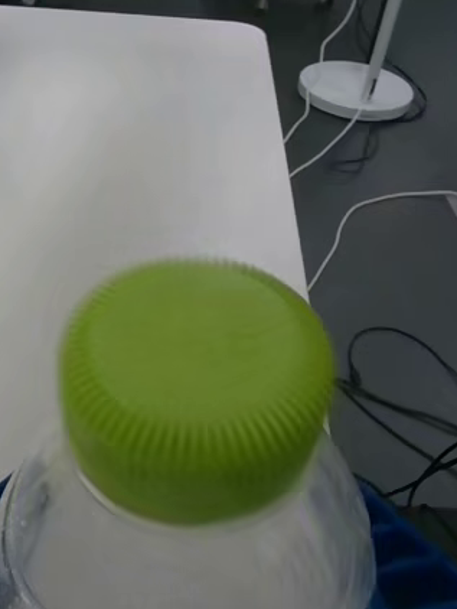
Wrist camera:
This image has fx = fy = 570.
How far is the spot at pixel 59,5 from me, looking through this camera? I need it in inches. 113.5 in
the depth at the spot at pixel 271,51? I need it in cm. 263.5 cm
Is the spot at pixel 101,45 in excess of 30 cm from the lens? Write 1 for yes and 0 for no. 1
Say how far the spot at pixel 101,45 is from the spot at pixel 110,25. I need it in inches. 2.6 in
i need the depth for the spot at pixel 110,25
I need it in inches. 26.7 in
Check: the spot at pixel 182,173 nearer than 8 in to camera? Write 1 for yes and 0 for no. 0
